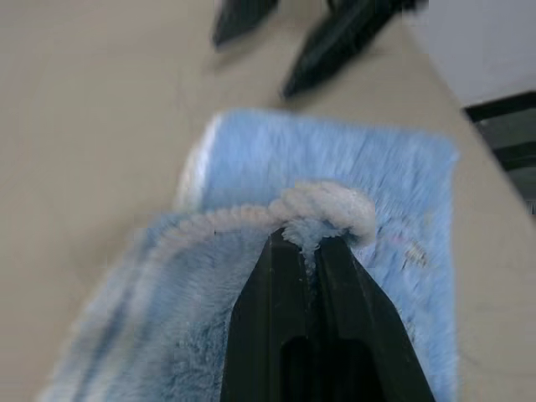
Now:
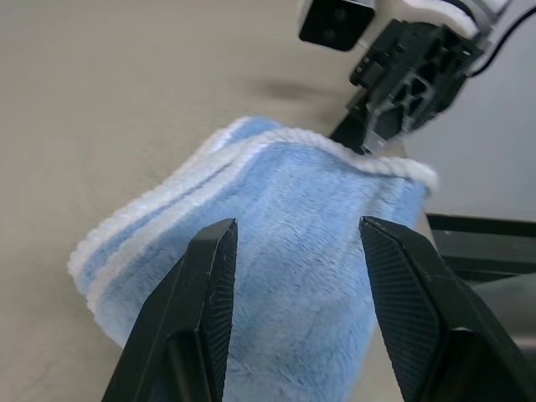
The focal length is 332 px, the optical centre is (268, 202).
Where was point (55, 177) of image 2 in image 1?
[61, 255]
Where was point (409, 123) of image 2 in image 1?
moved
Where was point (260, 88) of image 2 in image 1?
[259, 43]
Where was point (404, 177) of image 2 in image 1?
moved
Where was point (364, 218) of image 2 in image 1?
on the gripper
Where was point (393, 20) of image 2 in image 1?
out of view
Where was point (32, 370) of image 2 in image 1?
out of view
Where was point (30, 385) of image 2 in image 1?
out of view
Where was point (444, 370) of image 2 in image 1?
on the gripper
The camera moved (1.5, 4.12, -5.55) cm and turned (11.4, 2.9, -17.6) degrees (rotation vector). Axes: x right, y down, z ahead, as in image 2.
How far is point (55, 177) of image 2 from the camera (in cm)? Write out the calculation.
Match in image 1: (61, 255)
Lens distortion: small
With the camera's turn undone = (61, 255) rotated by (-11.4, -2.9, 17.6) degrees = (12, 254)
Shift in y = 254 − 177 = 77 px
Pixels from centre = 254 − 202 = 52 px
Depth = (focal length × move down − pixels from centre × move ahead) / shift = (332 × 4.12 − 52 × (-5.55)) / 77 = (1367.84 − (-288.6)) / 77 = 1656.44 / 77 = 21.5 cm
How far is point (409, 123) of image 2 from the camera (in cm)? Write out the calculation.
Match in image 1: it moved, so can't triangulate
Estimated depth ≈ 15.7 cm
